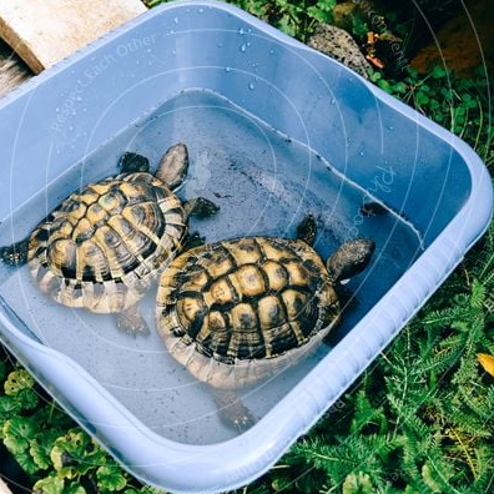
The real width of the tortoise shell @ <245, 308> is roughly 132 mm.
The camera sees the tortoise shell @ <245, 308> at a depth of 662 mm.
